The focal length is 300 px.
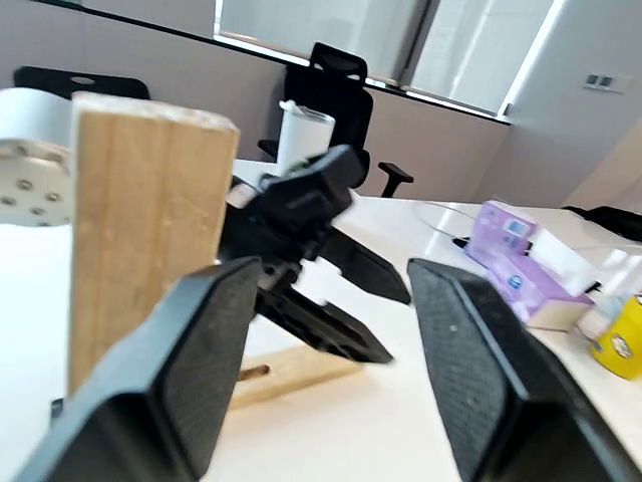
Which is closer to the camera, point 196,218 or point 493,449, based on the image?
point 493,449

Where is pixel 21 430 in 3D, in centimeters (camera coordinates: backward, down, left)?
(-20.1, 11.8, 20.6)

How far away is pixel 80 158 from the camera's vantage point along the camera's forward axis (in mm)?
94

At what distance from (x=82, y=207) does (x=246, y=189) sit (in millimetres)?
106

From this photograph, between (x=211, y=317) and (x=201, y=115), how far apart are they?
79 millimetres

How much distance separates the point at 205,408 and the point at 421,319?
0.061 m

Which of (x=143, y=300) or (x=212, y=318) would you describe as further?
(x=143, y=300)

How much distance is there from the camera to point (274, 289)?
18.7 centimetres

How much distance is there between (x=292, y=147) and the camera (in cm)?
51.2

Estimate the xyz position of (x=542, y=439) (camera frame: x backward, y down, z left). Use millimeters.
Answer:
(-51, 31, -36)

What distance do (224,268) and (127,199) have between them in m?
0.052

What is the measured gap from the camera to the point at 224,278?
0.075 metres

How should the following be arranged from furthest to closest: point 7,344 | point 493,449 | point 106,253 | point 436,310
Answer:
point 7,344 → point 106,253 → point 436,310 → point 493,449

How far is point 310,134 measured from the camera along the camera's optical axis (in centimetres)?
49.7

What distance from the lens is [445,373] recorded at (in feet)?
0.247

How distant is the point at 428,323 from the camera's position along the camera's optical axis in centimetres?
8.5

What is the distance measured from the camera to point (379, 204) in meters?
0.774

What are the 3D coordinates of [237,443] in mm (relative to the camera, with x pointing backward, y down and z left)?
(-227, 139, 66)

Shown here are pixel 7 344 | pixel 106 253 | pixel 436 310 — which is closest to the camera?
pixel 436 310

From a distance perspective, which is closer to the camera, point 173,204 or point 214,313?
point 214,313

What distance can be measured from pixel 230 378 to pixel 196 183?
69 millimetres

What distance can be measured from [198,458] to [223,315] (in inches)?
1.19

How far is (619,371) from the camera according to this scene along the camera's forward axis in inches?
16.22
